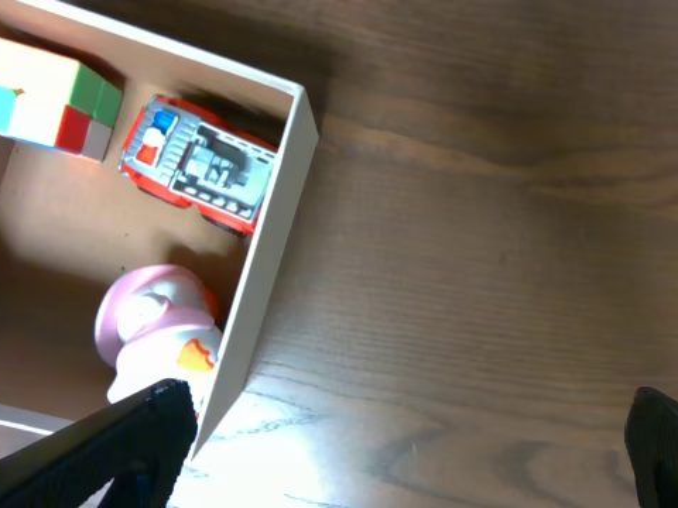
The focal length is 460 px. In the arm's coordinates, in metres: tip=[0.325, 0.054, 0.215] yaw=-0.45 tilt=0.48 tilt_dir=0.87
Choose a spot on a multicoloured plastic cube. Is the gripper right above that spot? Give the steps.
Multicoloured plastic cube: at (38, 99)
Going straight down, the gripper lands at: (364, 312)
Offset right in the picture ≈ -0.178 m
Offset up in the picture ≈ 0.120 m
Picture right, in the arm's axes = (cos(yaw), sin(yaw)) = (cos(-0.45), sin(-0.45)) = (0.900, -0.435)
Picture up, in the arm's axes = (-sin(yaw), cos(yaw)) = (0.435, 0.900)
Move = offset right × picture right + offset up × picture up = -0.178 × (0.900, -0.435) + 0.120 × (0.435, 0.900) = (-0.108, 0.185) m
Goal = tip + move = (0.325, 0.054) + (-0.108, 0.185) = (0.217, 0.239) m
Length of the move = √((-0.108)² + 0.185²) = 0.214 m
Lined up (within 0.02 m)? 0.214 ≥ 0.02, so no
